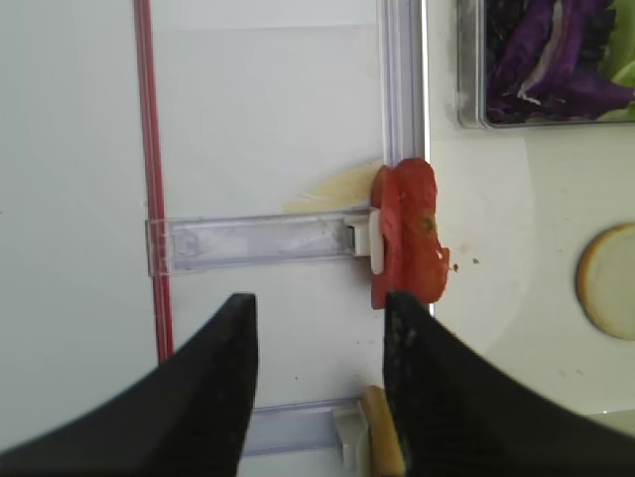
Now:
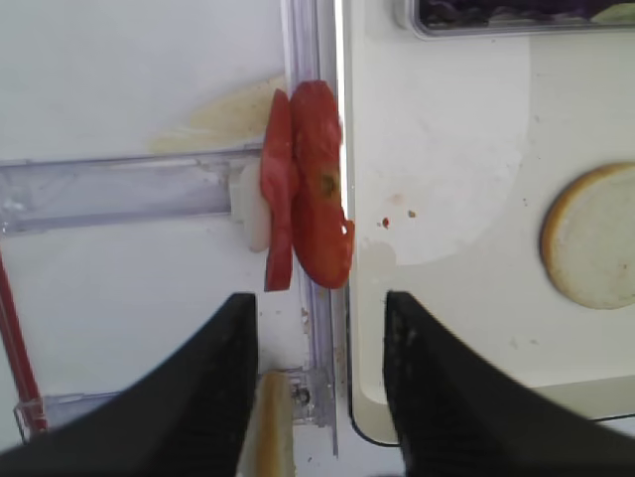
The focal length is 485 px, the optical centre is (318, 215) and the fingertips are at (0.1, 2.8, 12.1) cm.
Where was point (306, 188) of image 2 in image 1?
[407, 231]
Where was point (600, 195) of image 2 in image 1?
[617, 245]
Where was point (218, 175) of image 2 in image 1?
[333, 229]
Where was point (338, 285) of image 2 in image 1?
[436, 298]
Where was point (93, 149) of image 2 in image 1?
[247, 209]
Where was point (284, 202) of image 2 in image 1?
[396, 237]
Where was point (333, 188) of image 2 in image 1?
[431, 227]
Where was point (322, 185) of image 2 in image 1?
[423, 225]
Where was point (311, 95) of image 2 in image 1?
[413, 166]
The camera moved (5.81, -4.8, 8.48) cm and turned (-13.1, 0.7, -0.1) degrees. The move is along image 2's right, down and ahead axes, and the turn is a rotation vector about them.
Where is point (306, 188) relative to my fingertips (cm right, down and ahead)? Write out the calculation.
Match in image 1: (407, 231)
Lens distortion: small
Without the rotation = (407, 231) rotated by (13.1, -0.7, 0.1) degrees = (403, 119)
Shift in x = 403 - 306 = 97 px
Pixels from centre = 403 - 318 = 85 px
Depth = (focal length · move right - pixels from centre · move ahead) / shift = (485 · 5.81 - 85 · 8.48) / 97 = (2817.85 - 720.8) / 97 = 2097.05 / 97 = 21.6 cm
Right of the camera = (x - centre x) · depth / focal length = (306 - 318) · 21.6 / 485 = -0.5 cm
Down from the camera = (y - centre y) · depth / focal length = (188 - 215) · 21.6 / 485 = -1.2 cm
Offset = (right, down, depth) - fingertips = (-0.5, -1.2, 21.6) - (0.1, 2.8, 12.1) = (-0.6, -4.0, 9.5) cm
Between the fingers? no
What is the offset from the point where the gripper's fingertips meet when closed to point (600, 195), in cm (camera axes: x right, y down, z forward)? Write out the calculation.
Match in image 1: (617, 245)
Lens distortion: small
Without the rotation = (617, 245) rotated by (13.1, -0.7, 0.1) degrees = (612, 134)
Shift in y = 134 - 195 = -61 px
Pixels from centre = 134 - 215 = -81 px
Depth = (focal length · move down - pixels from centre · move ahead) / shift = (485 · (-4.8) - (-81) · 8.48) / (-61) = (-2328 - (-686.88)) / (-61) = -1641.12 / (-61) = 26.9 cm
Right of the camera = (x - centre x) · depth / focal length = (600 - 318) · 26.9 / 485 = 15.6 cm
Down from the camera = (y - centre y) · depth / focal length = (195 - 215) · 26.9 / 485 = -1.1 cm
Offset = (right, down, depth) - fingertips = (15.6, -1.1, 26.9) - (0.1, 2.8, 12.1) = (15.5, -3.9, 14.8) cm
Between the fingers? no
